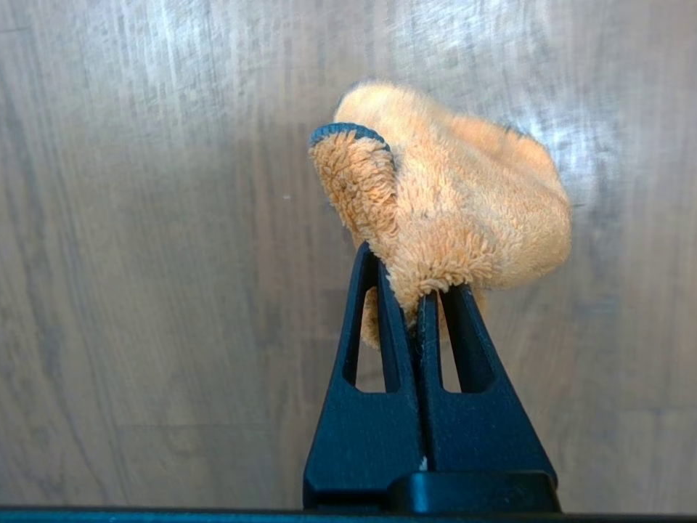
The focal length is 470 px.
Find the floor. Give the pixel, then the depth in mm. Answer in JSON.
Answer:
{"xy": [80, 254], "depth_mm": 328}

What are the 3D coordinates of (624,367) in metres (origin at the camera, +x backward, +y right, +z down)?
(-0.294, 0.178, 0.069)

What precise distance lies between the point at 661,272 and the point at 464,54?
0.177 meters

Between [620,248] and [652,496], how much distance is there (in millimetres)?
180

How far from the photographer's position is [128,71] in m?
0.293

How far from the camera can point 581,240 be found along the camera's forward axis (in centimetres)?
28.0

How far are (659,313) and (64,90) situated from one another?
1.309ft

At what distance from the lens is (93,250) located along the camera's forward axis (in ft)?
1.071

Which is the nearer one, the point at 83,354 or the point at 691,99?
the point at 691,99

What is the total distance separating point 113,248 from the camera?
0.324 metres

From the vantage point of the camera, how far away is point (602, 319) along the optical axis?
0.288m

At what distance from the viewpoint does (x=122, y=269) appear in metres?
0.327

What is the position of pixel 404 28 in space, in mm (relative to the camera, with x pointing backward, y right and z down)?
(-264, 32, -132)

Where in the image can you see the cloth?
(466, 203)

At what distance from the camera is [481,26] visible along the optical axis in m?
0.259

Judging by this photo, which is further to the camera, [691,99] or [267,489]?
[267,489]

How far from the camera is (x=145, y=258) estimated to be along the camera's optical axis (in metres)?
0.322
